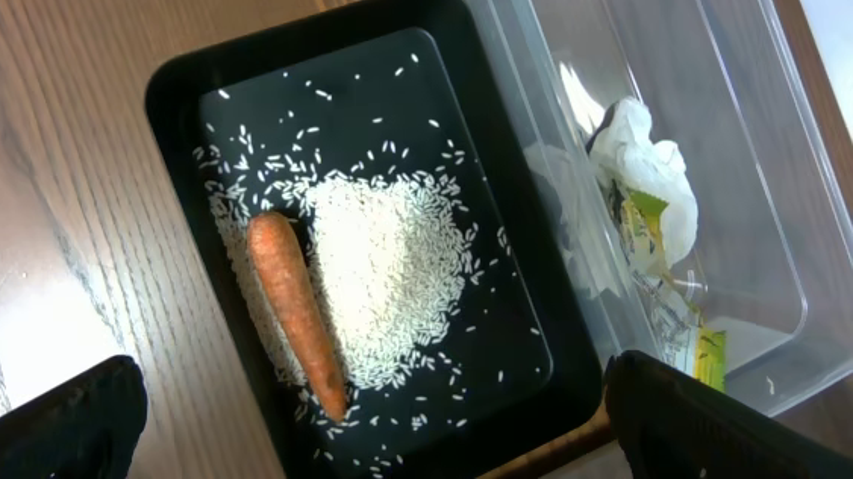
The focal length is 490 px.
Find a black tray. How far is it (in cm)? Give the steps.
Pixel: (362, 38)
Edges: (221, 305), (534, 188)
Size in the image = sqrt((534 - 221)^2 + (305 - 188)^2) = 334 px
Actual size: about 19.3 cm
Depth = focal length * actual size / size in the image = 490 * 19.3 / 334 = 28.3 cm
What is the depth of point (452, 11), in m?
0.289
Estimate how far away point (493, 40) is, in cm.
26.4
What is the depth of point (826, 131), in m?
0.368
